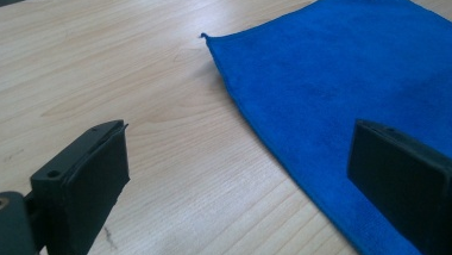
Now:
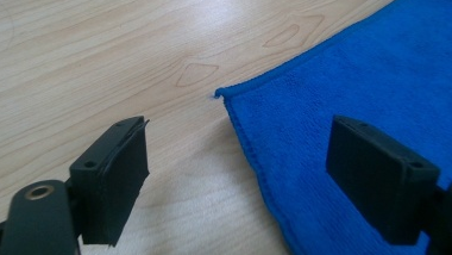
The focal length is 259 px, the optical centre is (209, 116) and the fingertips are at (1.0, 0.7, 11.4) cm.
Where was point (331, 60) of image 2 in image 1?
[273, 32]
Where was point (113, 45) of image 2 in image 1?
[132, 39]
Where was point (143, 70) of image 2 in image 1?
[152, 53]
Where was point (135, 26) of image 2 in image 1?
[146, 28]
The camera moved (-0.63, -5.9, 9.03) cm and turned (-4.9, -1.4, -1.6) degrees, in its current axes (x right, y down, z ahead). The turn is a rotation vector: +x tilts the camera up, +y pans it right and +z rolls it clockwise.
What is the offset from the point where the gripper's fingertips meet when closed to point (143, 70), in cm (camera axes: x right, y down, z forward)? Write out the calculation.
In image 1: (152, 53)
Lens distortion: small
Without the rotation = (152, 53) rotated by (4.9, 1.4, 1.6) degrees = (159, 28)
Shift in y = 28 - 70 = -42 px
Pixels from centre = 28 - 116 = -88 px
Depth = (focal length × move down - pixels from centre × move ahead) / shift = (259 × (-5.9) - (-88) × 9.03) / (-42) = (-1528.1 - (-794.64)) / (-42) = -733.46 / (-42) = 17.5 cm
Right of the camera = (x - centre x) × depth / focal length = (143 - 209) × 17.5 / 259 = -4.5 cm
Down from the camera = (y - centre y) × depth / focal length = (70 - 116) × 17.5 / 259 = -3.1 cm
From the fingertips = (right, down, depth) - fingertips = (-4.5, -3.1, 17.5) - (1.0, 0.7, 11.4) = (-5.5, -3.8, 6.1) cm
Between the fingers? no
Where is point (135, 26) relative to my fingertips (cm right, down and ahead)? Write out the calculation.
In image 1: (146, 28)
Lens distortion: small
Without the rotation = (146, 28) rotated by (4.9, 1.4, 1.6) degrees = (154, 1)
Shift in y = 1 - 26 = -25 px
Pixels from centre = 1 - 116 = -115 px
Depth = (focal length × move down - pixels from centre × move ahead) / shift = (259 × (-5.9) - (-115) × 9.03) / (-25) = (-1528.1 - (-1038.45)) / (-25) = -489.65 / (-25) = 19.6 cm
Right of the camera = (x - centre x) × depth / focal length = (135 - 209) × 19.6 / 259 = -5.6 cm
Down from the camera = (y - centre y) × depth / focal length = (26 - 116) × 19.6 / 259 = -6.8 cm
From the fingertips = (right, down, depth) - fingertips = (-5.6, -6.8, 19.6) - (1.0, 0.7, 11.4) = (-6.6, -7.5, 8.2) cm
Between the fingers? no
